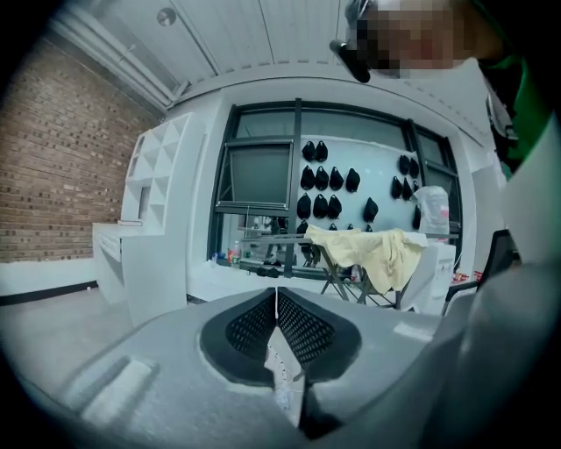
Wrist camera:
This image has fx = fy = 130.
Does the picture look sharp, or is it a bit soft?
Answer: A bit soft, with dark rounded corners.
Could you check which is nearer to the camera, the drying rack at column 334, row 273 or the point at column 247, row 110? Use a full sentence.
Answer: In the depth comparison of the drying rack at column 334, row 273 and the point at column 247, row 110, the closer one is the drying rack at column 334, row 273.
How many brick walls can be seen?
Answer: There is one brick wall, on the left.
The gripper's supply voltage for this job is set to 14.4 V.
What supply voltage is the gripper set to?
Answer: 14.4 V
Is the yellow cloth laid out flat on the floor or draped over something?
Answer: The yellow cloth is draped over a rack.
